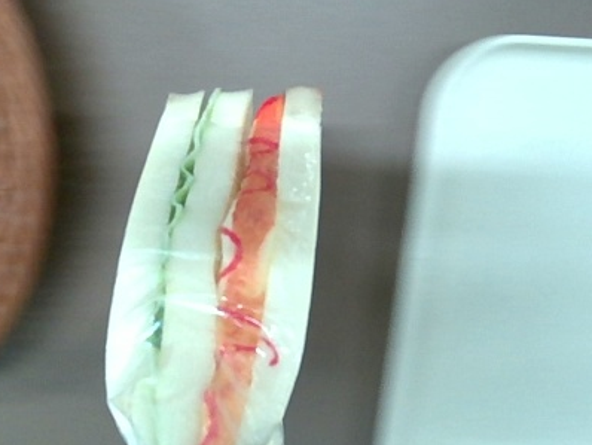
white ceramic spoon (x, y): white ceramic spoon not visible
pixel of the sandwich: (219, 326)
